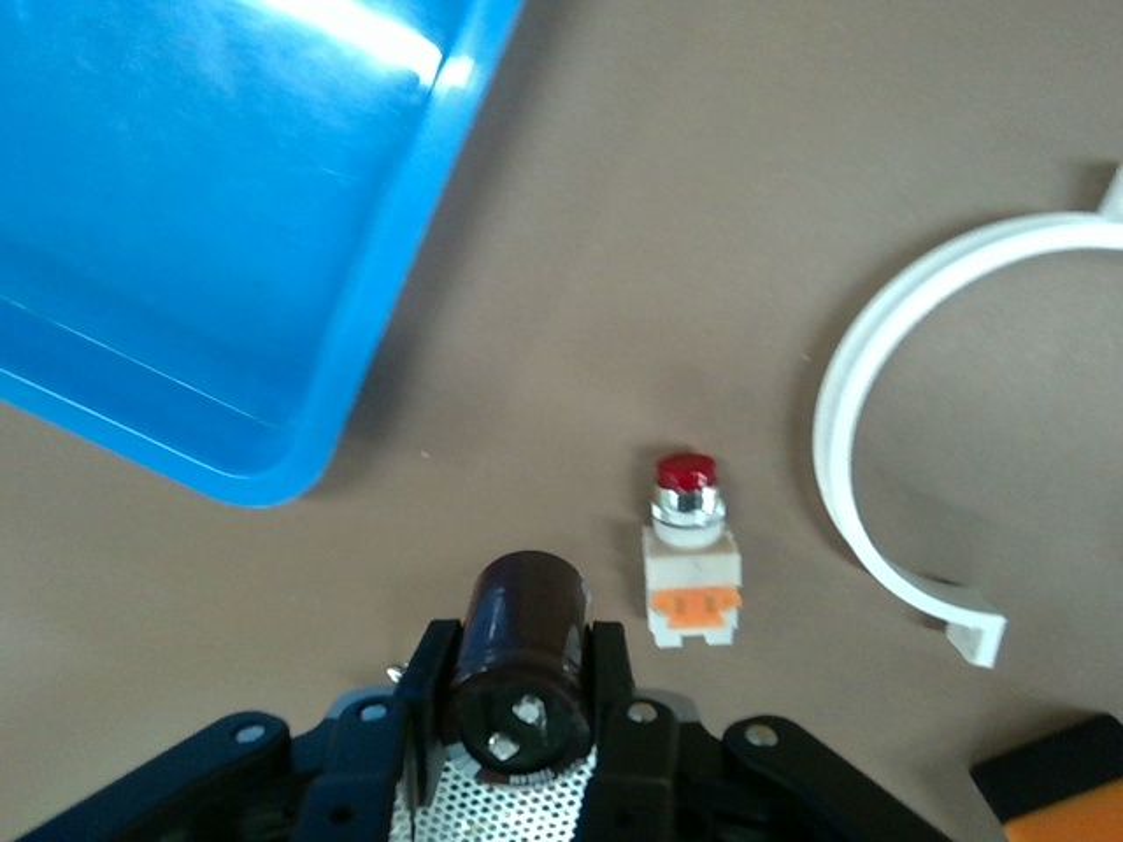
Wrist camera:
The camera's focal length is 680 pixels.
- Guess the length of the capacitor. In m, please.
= 0.049
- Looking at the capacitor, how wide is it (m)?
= 0.025
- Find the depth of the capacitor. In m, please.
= 0.130
